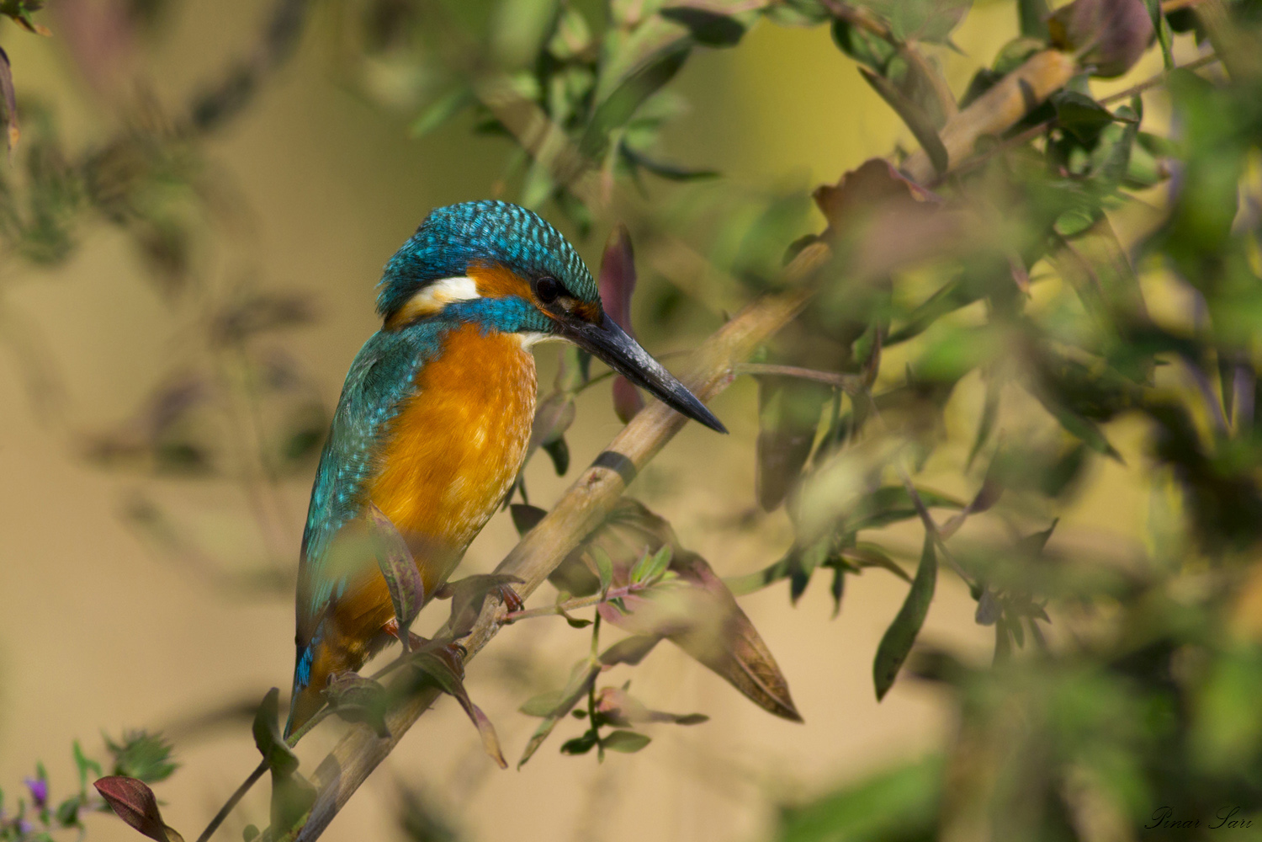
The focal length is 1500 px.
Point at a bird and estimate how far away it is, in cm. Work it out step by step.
Pixel: (441, 417)
Edge pixels: (285, 735), (550, 227)
Span in the image = √((550 - 285)² + (735 - 227)²) = 573 px
Actual span ≈ 11.4 cm
Distance = focal length × actual span / span in the image = 1500 × 11.4 / 573 = 29.8 cm
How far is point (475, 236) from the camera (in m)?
0.299
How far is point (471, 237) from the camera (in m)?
0.299
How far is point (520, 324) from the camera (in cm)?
30.5
